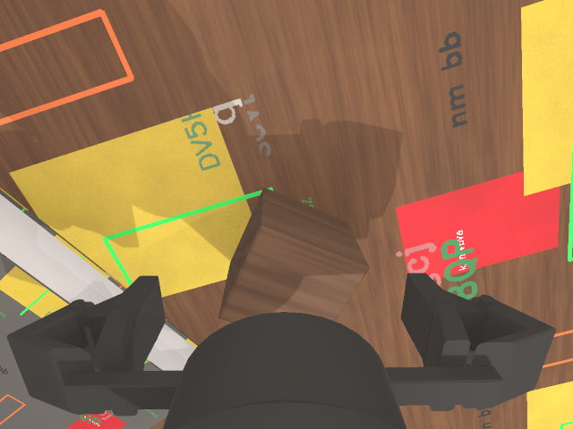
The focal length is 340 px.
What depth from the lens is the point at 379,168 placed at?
0.525 ft

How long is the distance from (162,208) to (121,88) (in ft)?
0.182

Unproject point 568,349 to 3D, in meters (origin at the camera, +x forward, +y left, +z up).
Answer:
(0.211, -0.176, -0.084)

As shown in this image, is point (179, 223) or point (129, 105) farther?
point (179, 223)

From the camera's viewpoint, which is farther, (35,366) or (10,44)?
(10,44)

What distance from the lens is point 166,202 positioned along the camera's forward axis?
0.162m

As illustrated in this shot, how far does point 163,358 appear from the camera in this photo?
17.3cm

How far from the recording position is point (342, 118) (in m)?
0.150

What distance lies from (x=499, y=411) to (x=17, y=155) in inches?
12.69

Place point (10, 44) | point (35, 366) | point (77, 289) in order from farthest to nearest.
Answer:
point (77, 289), point (10, 44), point (35, 366)

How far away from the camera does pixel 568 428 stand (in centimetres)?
24.2

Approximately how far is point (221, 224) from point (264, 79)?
71 millimetres

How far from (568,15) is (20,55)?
22.3cm

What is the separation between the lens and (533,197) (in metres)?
0.169

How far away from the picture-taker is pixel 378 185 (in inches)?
6.43

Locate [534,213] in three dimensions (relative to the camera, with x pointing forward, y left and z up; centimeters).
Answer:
(17.3, -12.7, 0.1)

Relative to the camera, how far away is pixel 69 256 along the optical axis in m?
0.166

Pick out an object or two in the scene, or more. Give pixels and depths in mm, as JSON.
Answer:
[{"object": "cube", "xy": [292, 262], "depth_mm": 126}]
